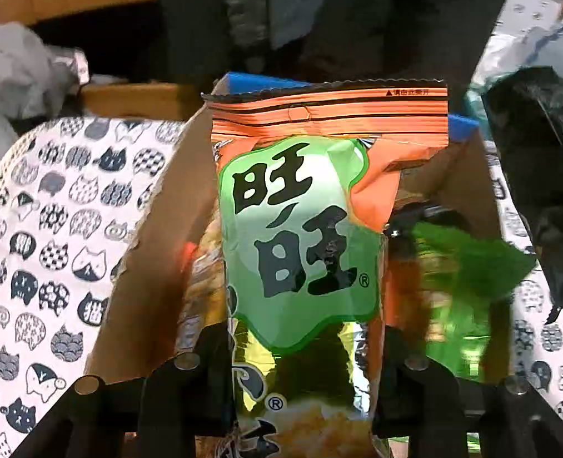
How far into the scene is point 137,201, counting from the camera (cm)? 34.4 cm
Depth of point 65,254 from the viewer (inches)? 12.2 in
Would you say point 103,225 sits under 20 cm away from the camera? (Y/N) N
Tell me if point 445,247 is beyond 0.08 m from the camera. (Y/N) Y
